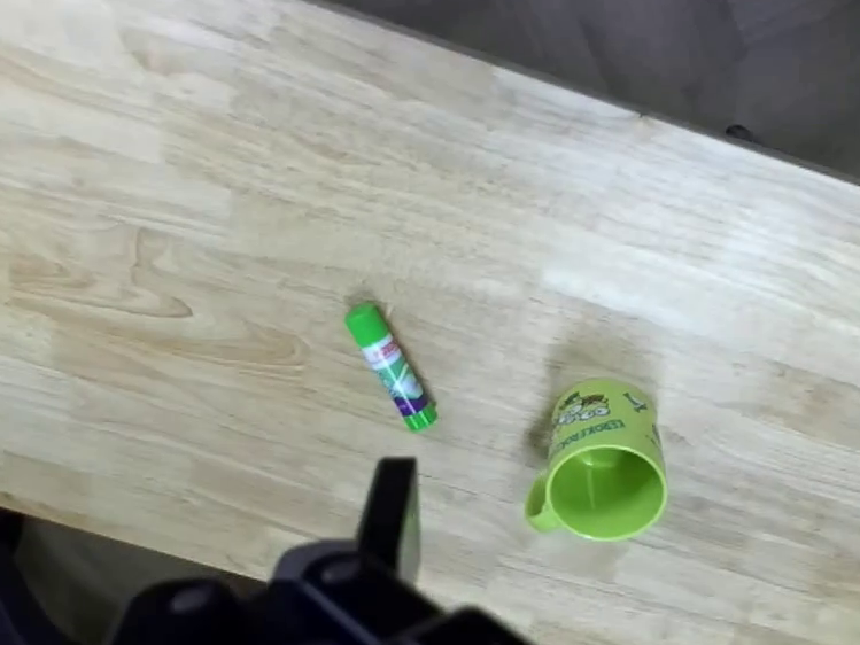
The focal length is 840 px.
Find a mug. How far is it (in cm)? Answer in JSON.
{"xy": [596, 496], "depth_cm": 65.3}
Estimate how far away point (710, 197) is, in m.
0.58
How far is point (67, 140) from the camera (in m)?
0.60
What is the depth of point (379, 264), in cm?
62.5
